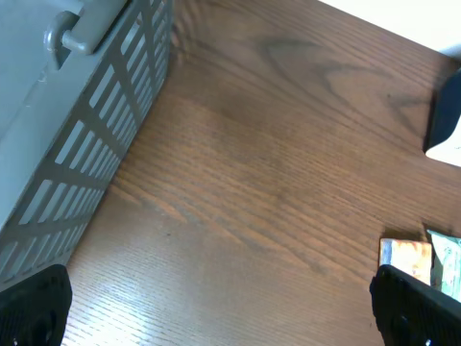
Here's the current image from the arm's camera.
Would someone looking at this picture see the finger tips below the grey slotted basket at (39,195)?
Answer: Yes.
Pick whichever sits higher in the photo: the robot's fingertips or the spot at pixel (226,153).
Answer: In the photo, the spot at pixel (226,153) appears higher than the robot's fingertips.
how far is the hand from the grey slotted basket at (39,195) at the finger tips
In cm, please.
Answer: Around 11.7 cm, I'd say.
